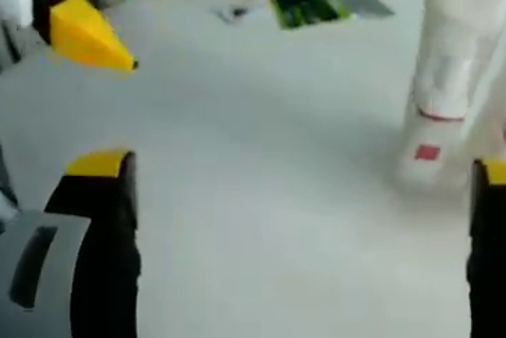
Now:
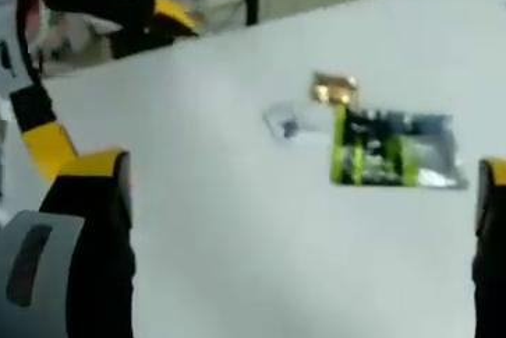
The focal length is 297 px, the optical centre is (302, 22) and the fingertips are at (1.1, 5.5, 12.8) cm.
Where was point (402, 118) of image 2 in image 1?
out of view
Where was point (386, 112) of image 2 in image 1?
out of view
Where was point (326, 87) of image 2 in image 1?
out of view
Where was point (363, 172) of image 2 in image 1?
[305, 19]
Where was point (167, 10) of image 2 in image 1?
out of view
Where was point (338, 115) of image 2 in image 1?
out of view
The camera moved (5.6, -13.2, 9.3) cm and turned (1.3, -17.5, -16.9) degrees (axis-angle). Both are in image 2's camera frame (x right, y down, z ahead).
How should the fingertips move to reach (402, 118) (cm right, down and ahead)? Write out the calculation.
In image 1: out of view, so can't triangulate
Depth by eye ≈ 35.1 cm
Right of the camera ≈ 12.7 cm
Down from the camera ≈ 12.2 cm
From the fingertips = (right, down, depth) - fingertips = (12.7, 12.2, 35.1) - (1.1, 5.5, 12.8) = (11.6, 6.7, 22.3) cm
Is that point where the fingertips would close? no
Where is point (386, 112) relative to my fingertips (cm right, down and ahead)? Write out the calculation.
In image 1: out of view, so can't triangulate
Depth by eye ≈ 35.9 cm
Right of the camera ≈ 10.8 cm
Down from the camera ≈ 11.5 cm
From the fingertips = (right, down, depth) - fingertips = (10.8, 11.5, 35.9) - (1.1, 5.5, 12.8) = (9.7, 6.0, 23.1) cm
Is that point where the fingertips would close? no
